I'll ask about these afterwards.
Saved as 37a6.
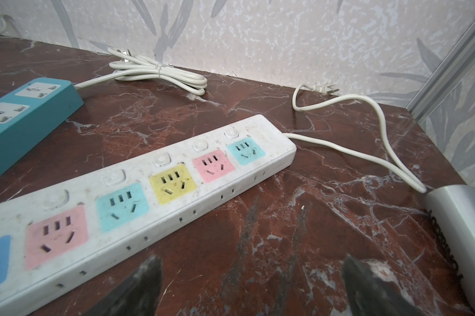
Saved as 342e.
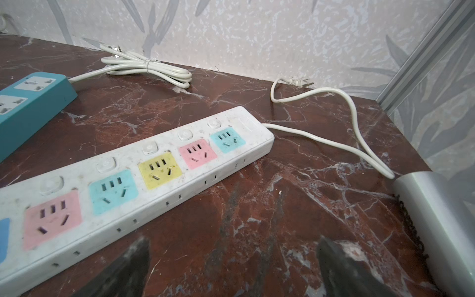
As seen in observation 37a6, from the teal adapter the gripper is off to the right.
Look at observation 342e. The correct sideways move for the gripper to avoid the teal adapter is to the right.
